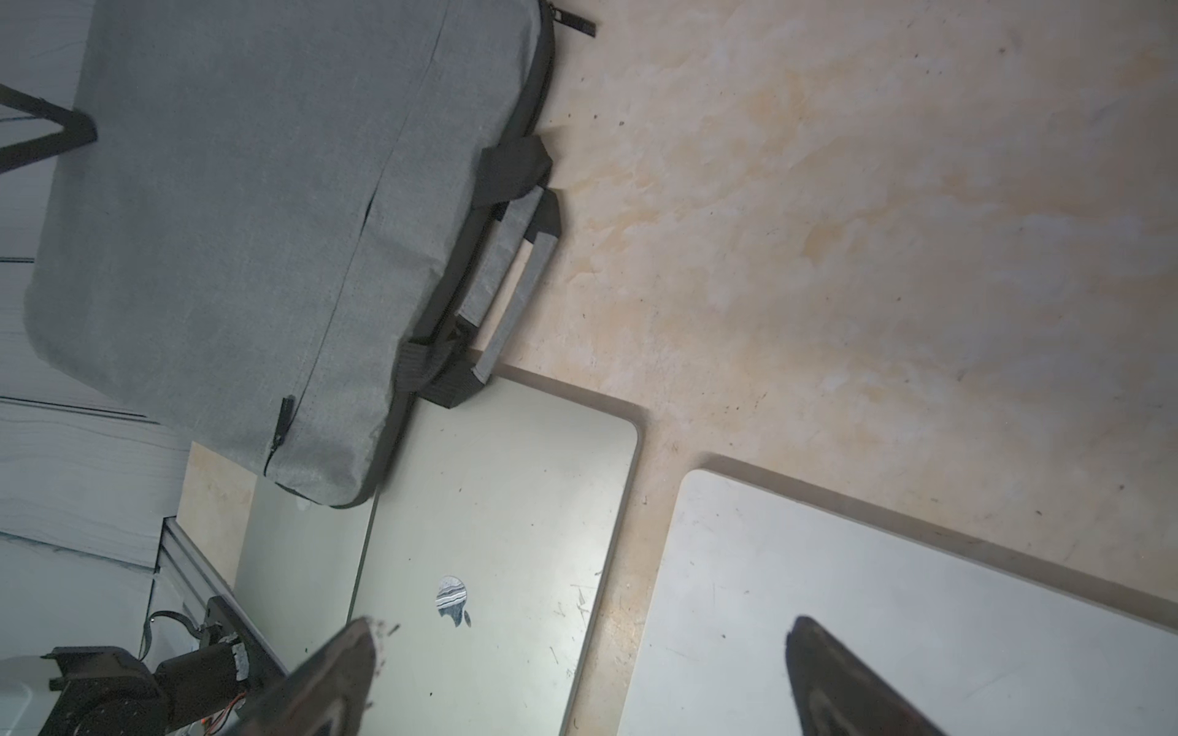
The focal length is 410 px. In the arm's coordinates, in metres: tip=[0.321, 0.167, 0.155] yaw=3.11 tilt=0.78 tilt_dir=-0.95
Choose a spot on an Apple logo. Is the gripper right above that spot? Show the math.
Apple logo: at (452, 598)
Where the gripper would land: (722, 524)
Offset right in the picture ≈ -0.188 m
Offset up in the picture ≈ -0.066 m
Picture right, in the arm's axes = (cos(yaw), sin(yaw)) = (cos(3.11), sin(3.11)) = (-1.000, 0.032)
Picture up, in the arm's axes = (-sin(yaw), cos(yaw)) = (-0.032, -1.000)
Move = offset right * picture right + offset up * picture up = -0.188 * (-1.000, 0.032) + (-0.066) * (-0.032, -1.000) = (0.190, 0.060) m
Target = tip + move = (0.321, 0.167) + (0.190, 0.060) = (0.511, 0.227) m
Length of the move = sqrt(0.190^2 + 0.060^2) = 0.199 m
Lined up (within 0.02 m)? 0.199 >= 0.02, so no
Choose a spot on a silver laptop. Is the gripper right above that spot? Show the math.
Silver laptop: at (510, 510)
Where the gripper would land: (722, 524)
Offset right in the picture ≈ -0.137 m
Offset up in the picture ≈ -0.005 m (measured parallel to the ground, though from here the point appears above the landing spot)
Picture right, in the arm's axes = (cos(yaw), sin(yaw)) = (cos(3.11), sin(3.11)) = (-1.000, 0.032)
Picture up, in the arm's axes = (-sin(yaw), cos(yaw)) = (-0.032, -1.000)
Move = offset right * picture right + offset up * picture up = -0.137 * (-1.000, 0.032) + (-0.005) * (-0.032, -1.000) = (0.137, 0.001) m
Target = tip + move = (0.321, 0.167) + (0.137, 0.001) = (0.458, 0.168) m
Length of the move = sqrt(0.137^2 + 0.001^2) = 0.137 m
Lined up (within 0.02 m)? 0.137 >= 0.02, so no
